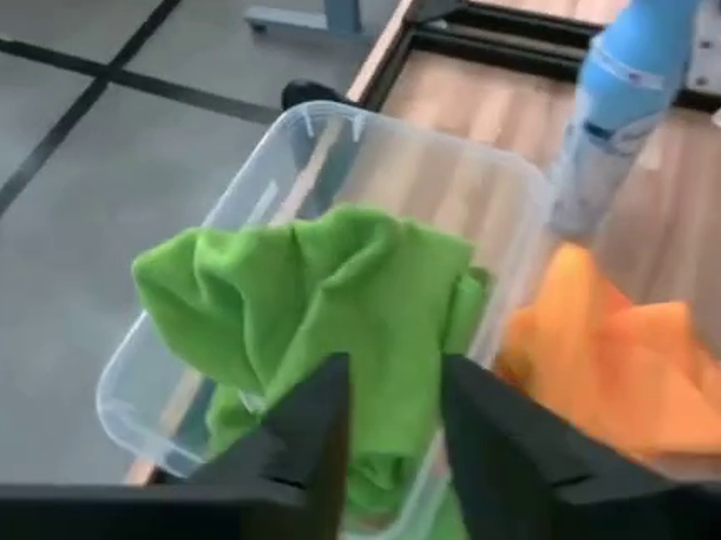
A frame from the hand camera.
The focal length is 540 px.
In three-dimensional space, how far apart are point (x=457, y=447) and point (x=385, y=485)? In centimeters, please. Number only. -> 21.7
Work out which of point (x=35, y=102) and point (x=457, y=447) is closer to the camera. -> point (x=457, y=447)
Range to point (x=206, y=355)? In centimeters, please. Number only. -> 30.5
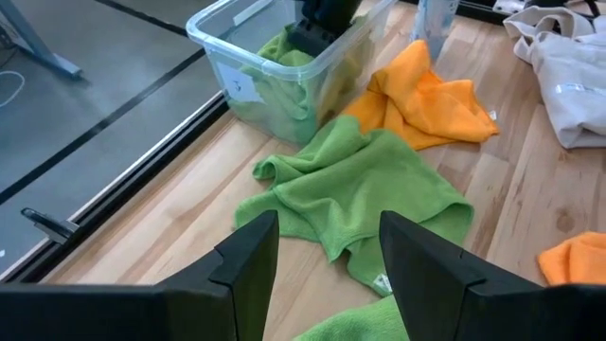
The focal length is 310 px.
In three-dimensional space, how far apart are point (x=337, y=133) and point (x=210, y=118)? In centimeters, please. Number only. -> 21.1
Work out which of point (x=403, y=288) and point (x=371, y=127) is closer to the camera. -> point (x=403, y=288)
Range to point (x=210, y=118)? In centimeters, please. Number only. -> 47.1
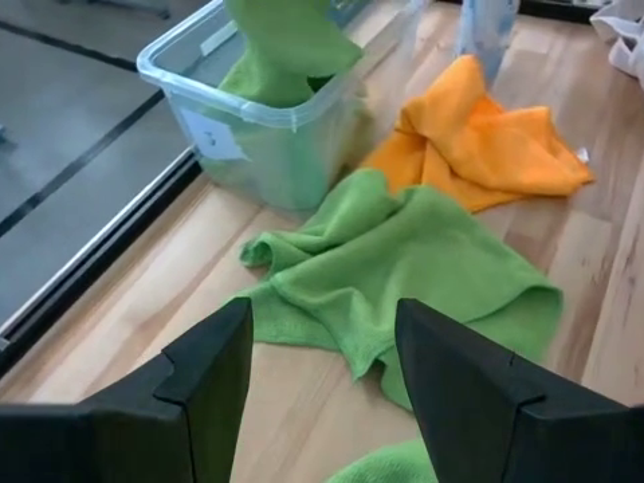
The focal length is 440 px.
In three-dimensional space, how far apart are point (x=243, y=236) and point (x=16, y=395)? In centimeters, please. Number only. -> 24.0
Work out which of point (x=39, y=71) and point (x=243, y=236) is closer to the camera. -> point (x=243, y=236)
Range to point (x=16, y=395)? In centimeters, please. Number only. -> 34.4
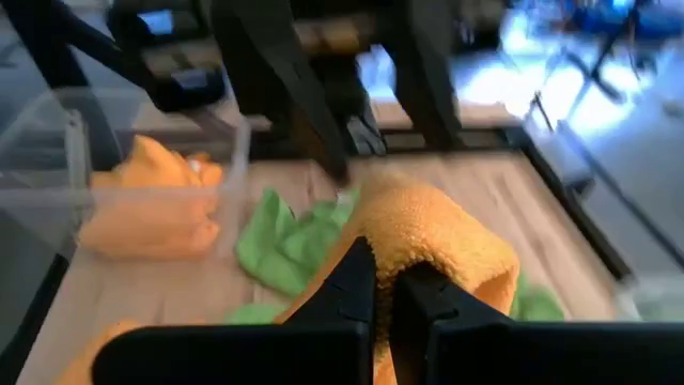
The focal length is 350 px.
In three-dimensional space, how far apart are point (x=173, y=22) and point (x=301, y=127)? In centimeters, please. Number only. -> 7.6
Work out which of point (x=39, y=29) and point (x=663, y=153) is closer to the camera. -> point (x=39, y=29)
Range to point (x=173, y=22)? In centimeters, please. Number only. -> 14.4
